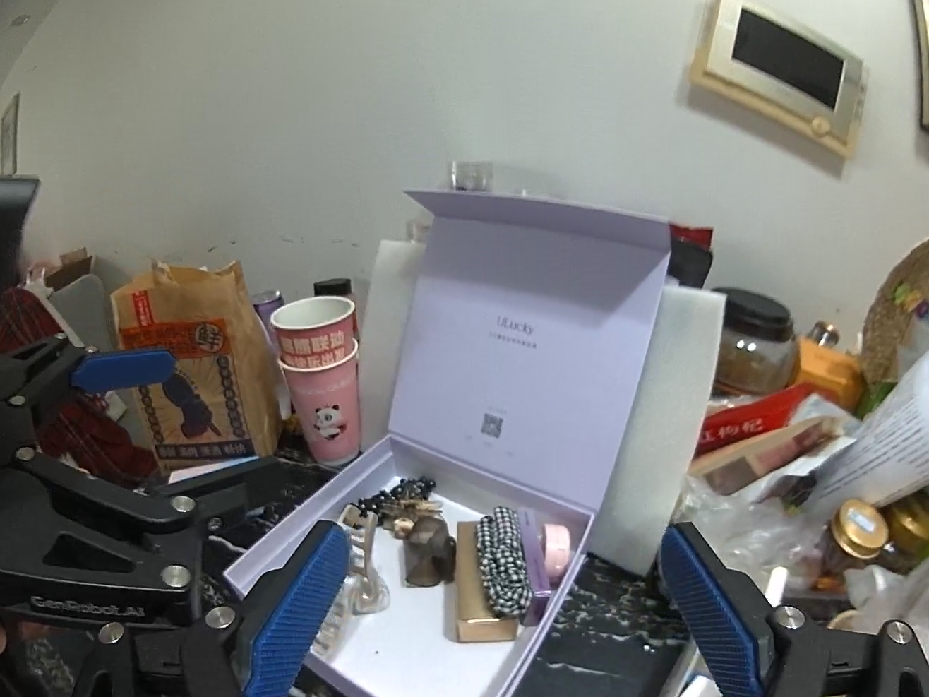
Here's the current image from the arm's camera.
Could you tell me whether the black-and-white checked scrunchie near (504, 573) would fit into a gap 2 inches wide?
=> yes
If you stretched a string from the lilac box near (535, 301) straight to the black-and-white checked scrunchie near (504, 573), how long would it be (inches)? Tell me briefly.
=> Roughly 8.6 inches in a straight line.
The lilac box near (535, 301) and the black-and-white checked scrunchie near (504, 573): which is further from the camera? Tell me briefly.
=> Probably the lilac box.
